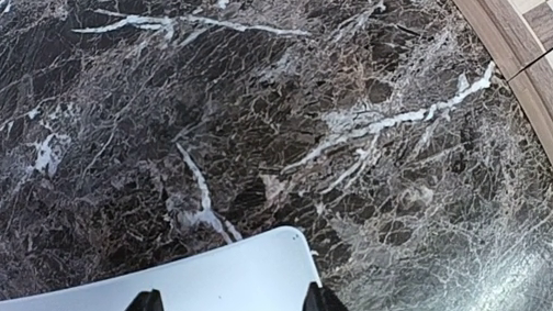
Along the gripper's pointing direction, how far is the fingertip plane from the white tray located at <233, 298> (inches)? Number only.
2.7
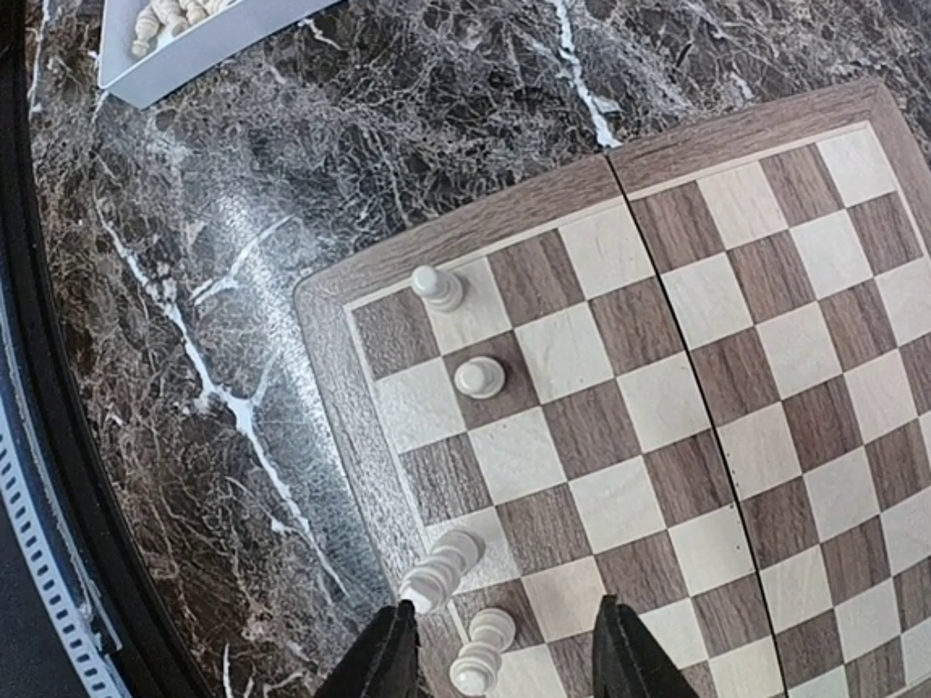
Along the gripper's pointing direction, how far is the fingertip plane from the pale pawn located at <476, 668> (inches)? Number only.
1.5
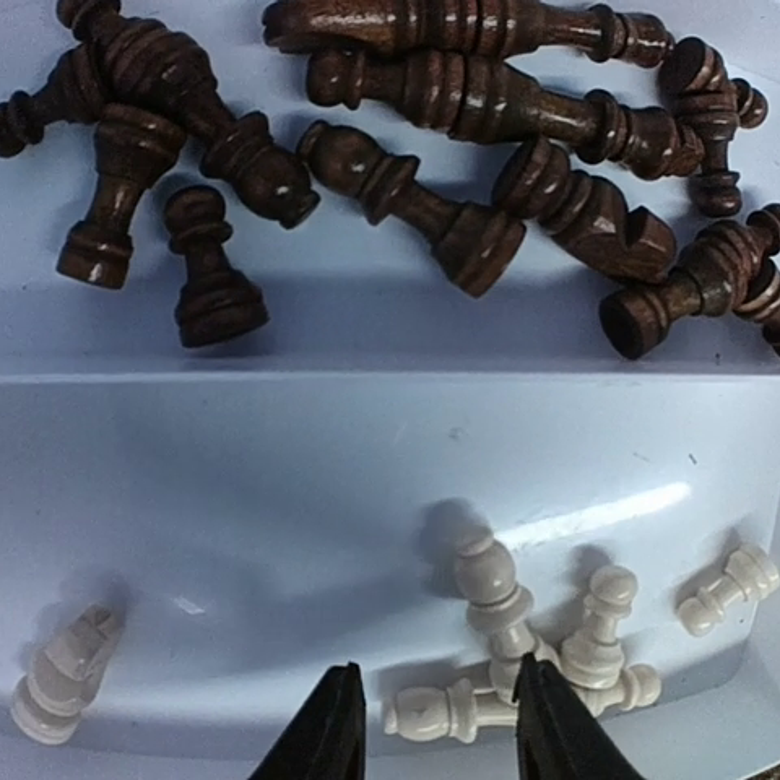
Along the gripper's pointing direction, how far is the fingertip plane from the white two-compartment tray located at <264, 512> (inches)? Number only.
1.0
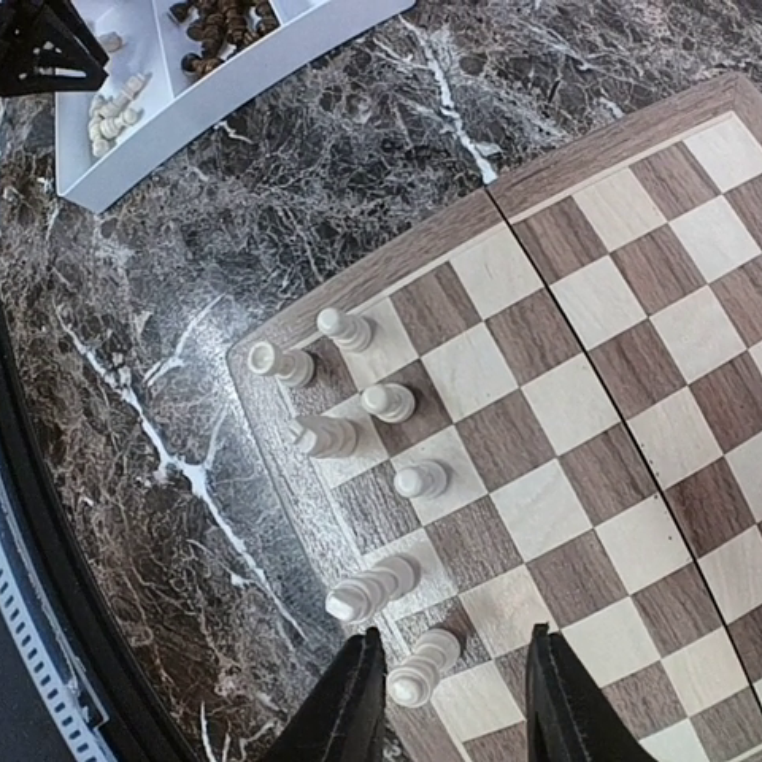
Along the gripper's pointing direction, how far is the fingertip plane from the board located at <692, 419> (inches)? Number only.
4.2
